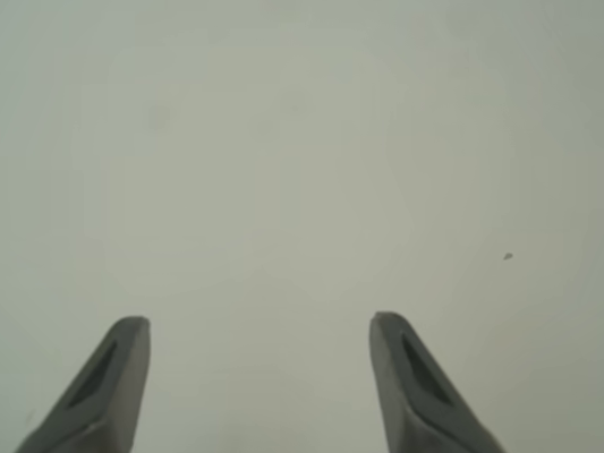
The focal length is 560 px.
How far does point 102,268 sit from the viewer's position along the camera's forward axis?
0.395 m

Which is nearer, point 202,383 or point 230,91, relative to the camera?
point 230,91

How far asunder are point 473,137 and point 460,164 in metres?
0.020

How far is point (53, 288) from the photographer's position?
0.394m

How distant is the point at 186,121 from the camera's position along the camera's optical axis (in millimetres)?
368

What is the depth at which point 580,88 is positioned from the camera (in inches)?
14.89

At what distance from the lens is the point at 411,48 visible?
0.373m

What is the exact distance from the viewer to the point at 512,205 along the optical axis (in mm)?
408

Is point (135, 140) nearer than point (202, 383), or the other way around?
point (135, 140)

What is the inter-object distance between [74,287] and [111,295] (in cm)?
2.7

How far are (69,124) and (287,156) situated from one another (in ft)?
0.471

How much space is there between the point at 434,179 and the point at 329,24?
0.128m

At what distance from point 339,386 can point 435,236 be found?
143 millimetres

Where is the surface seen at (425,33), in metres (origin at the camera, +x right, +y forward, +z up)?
(0.078, 0.371, 0.122)

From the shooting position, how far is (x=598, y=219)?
0.404m

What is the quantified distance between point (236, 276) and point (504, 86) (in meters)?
0.228

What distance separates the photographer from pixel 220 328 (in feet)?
1.412

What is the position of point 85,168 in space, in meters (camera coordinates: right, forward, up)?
(-0.142, 0.366, 0.038)

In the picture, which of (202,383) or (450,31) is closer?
(450,31)

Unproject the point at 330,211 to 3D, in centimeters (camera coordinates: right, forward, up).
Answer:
(2.0, 41.2, 1.1)

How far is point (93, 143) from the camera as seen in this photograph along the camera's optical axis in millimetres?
361
